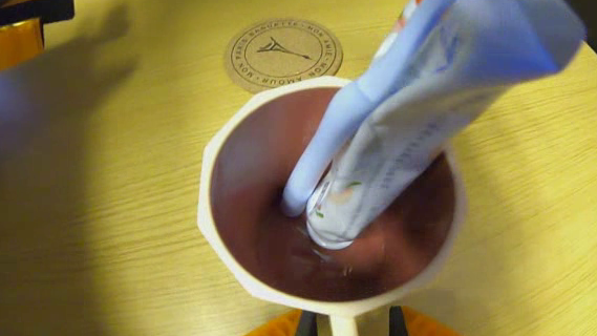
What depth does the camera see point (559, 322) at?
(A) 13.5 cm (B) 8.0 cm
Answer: (A)
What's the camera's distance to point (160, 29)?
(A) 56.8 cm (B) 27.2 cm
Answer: (B)
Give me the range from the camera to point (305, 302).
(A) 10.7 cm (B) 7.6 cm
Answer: (B)
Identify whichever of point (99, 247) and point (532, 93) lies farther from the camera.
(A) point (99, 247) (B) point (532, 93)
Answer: (B)
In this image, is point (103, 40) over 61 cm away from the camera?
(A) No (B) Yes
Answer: (A)
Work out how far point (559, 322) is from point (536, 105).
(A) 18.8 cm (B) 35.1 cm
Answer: (A)
